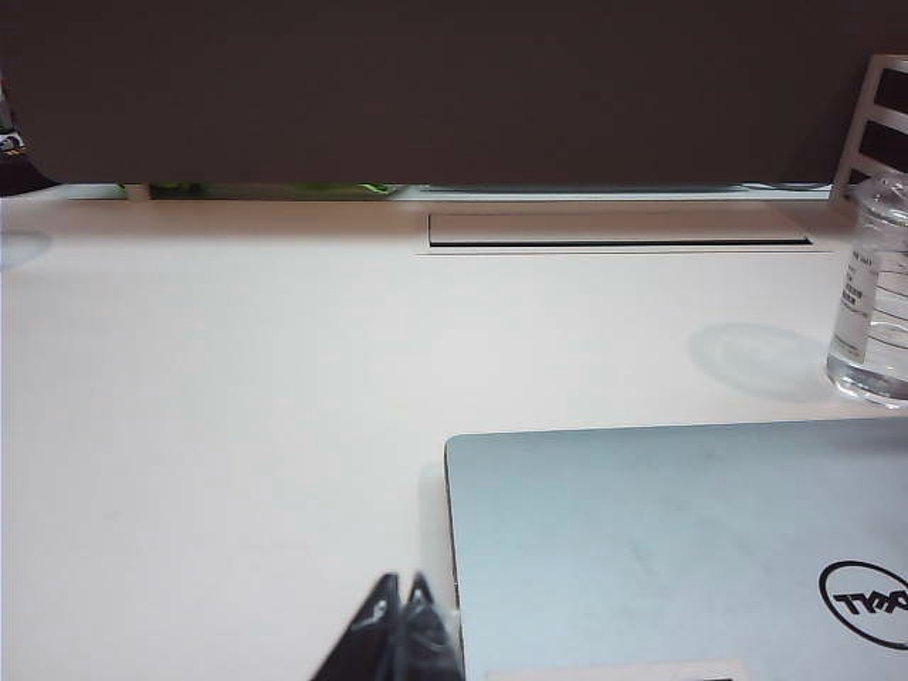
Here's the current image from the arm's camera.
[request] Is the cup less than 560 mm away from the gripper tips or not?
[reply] Yes
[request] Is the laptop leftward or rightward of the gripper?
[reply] Right
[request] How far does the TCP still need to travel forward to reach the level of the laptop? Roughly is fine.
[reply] 131 mm
